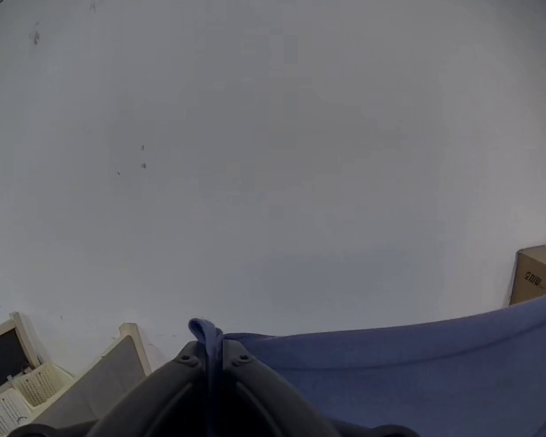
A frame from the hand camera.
Tell me the distance from the viewpoint to point (4, 306). Roughly is fine. Reply in plain English.
I'd estimate 0.82m.
In this picture, how far from the camera is point (311, 189)? Roughly is fine. Reply in plain English.
Close to 0.71m.
Estimate the distance that separates point (240, 244) and point (206, 222). Roughly is fine. Reply in plain English.
It comes to 0.12m.
Compute the depth of point (90, 368) in camera coordinates. Roughly is fine. Reply in plain English.
It's about 0.51m away.
Could you estimate how far point (242, 198) is from the camera? Roughly is fine. Reply in plain English.
Roughly 0.72m from the viewpoint.
Guess how far point (206, 222) is from the lens. Roughly is fine. Reply in plain English.
About 0.73m.
